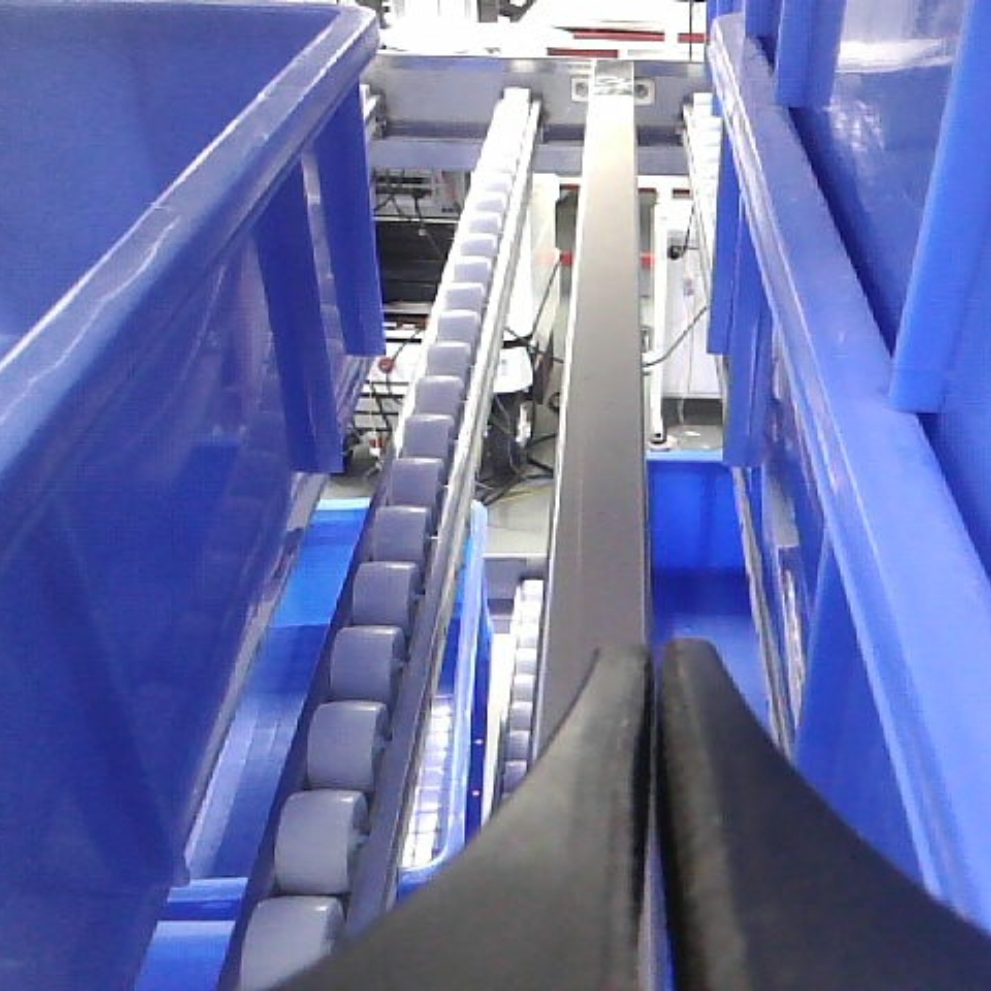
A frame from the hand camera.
aligned with the blue bin near column 184, row 279 within 5 centimeters? (Y/N) Answer: N.
How far to go forward till I'm level with the blue bin near column 184, row 279? Round it. Answer: 14 centimeters.
